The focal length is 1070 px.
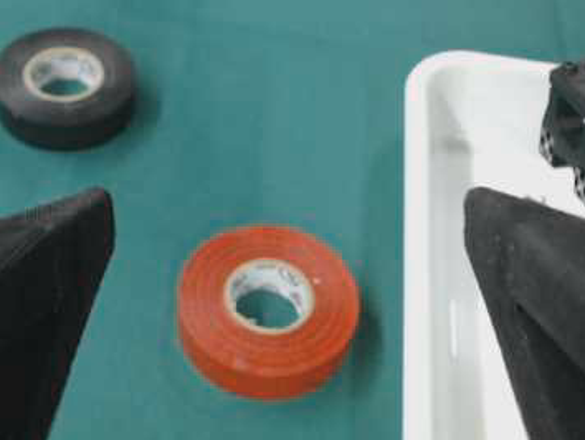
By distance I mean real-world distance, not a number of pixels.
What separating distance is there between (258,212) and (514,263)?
348mm

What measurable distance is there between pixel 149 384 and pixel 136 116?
0.14 meters

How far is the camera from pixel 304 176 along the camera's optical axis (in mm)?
494

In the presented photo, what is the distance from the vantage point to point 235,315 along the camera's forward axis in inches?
16.62

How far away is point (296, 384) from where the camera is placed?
41.4 cm

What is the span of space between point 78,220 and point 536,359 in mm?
59

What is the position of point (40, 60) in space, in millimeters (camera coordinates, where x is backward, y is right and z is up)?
(-499, -117, 74)

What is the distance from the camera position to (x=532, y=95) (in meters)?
0.50

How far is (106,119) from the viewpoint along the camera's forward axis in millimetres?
481

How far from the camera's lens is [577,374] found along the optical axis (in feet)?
0.41

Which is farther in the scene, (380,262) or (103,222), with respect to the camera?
(380,262)

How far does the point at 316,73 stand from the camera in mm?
540

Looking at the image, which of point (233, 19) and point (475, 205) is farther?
point (233, 19)

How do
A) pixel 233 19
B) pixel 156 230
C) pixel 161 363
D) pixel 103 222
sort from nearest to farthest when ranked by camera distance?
pixel 103 222, pixel 161 363, pixel 156 230, pixel 233 19

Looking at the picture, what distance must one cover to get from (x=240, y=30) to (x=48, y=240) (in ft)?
1.44

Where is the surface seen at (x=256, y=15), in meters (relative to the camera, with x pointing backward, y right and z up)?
(-0.562, -0.019, 0.108)

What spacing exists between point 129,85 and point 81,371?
0.14 m

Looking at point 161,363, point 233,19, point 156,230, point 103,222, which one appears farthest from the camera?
point 233,19

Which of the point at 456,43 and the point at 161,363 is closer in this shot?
the point at 161,363

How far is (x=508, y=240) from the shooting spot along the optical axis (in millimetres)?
133

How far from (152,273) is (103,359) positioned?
4.6 centimetres

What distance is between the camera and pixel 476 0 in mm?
595

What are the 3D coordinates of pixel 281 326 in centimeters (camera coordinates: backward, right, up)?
(-44.0, -0.4, -4.3)
